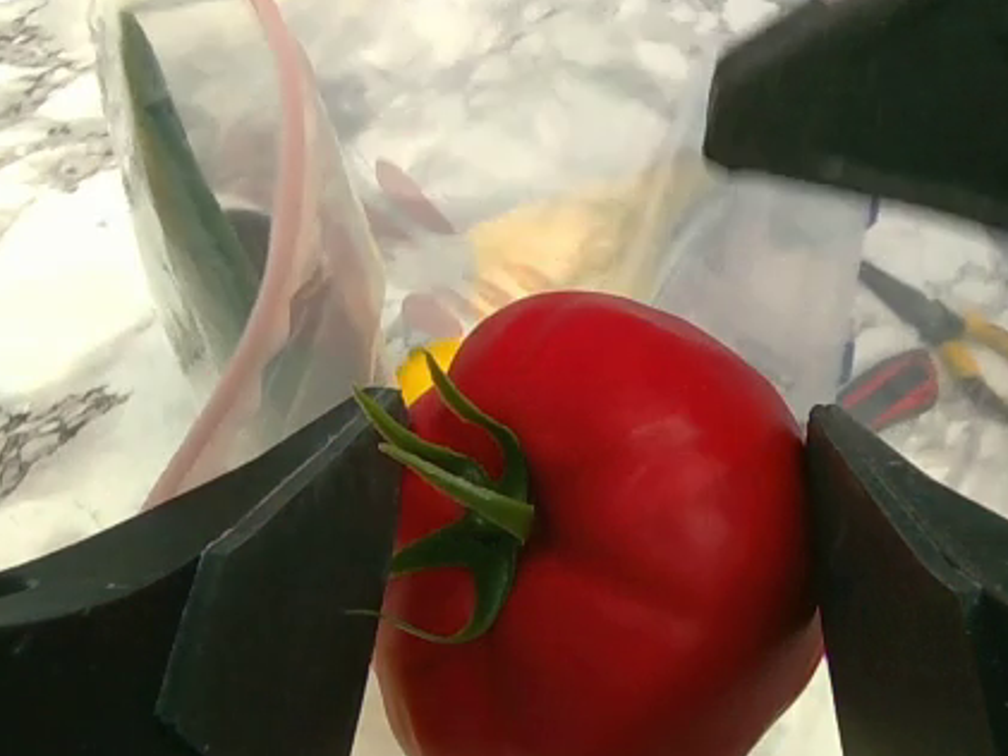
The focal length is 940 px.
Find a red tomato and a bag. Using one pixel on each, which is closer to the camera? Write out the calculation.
Red tomato: at (650, 639), depth ≈ 12.0 cm
Bag: at (401, 120), depth ≈ 51.3 cm
Depths: 12.0 < 51.3
Closer: red tomato
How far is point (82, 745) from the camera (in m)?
0.064
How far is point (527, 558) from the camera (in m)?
0.129
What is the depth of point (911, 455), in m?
0.584
